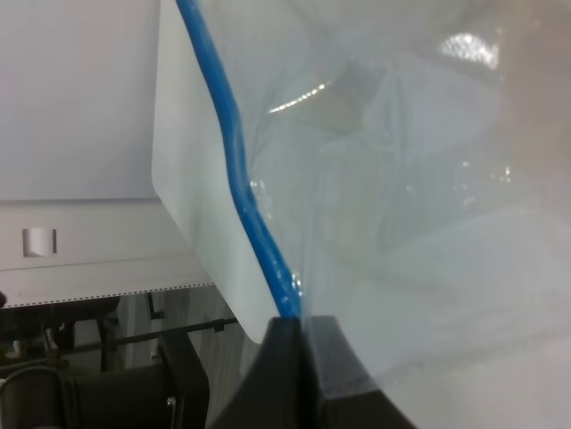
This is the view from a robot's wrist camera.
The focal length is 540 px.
Compute the depth of the spot at pixel (276, 79) in camera coordinates. In mm, please. Just the number. -> 427
The spot at pixel (118, 218) or the spot at pixel (307, 97): which one is farther away from the camera? -> spot at pixel (118, 218)
From this vantage point, how far off is the spot at pixel (166, 379) in mm? Just the number. -> 499
The spot at pixel (459, 119) and the spot at pixel (107, 157): which one is nearer to the camera? -> spot at pixel (459, 119)
Looking at this photo, what's the depth of the spot at pixel (378, 374) in mm? Just the number. -> 327
Please compute the straight-line distance between the spot at pixel (276, 79) and the spot at pixel (107, 157). In mm, please. Just the number. -> 455
